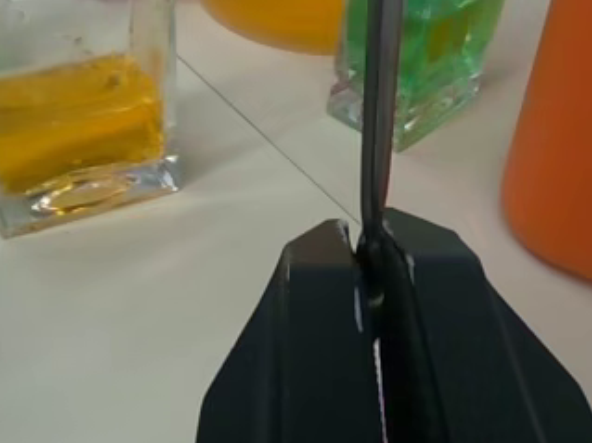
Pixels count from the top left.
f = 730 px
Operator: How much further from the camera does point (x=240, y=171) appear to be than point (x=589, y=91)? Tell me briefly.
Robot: From the camera, point (x=240, y=171) is more distant than point (x=589, y=91) by 0.095 meters.
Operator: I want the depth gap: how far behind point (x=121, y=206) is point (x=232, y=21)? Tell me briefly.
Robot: Relative to the camera, point (x=232, y=21) is deeper than point (x=121, y=206) by 0.128 meters.
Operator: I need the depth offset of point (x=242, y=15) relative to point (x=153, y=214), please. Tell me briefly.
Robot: The camera's distance to point (x=242, y=15) is greater than its distance to point (x=153, y=214) by 0.121 meters.
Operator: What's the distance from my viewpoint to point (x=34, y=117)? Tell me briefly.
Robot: Along the camera's viewing axis, point (x=34, y=117) is 0.312 meters out.
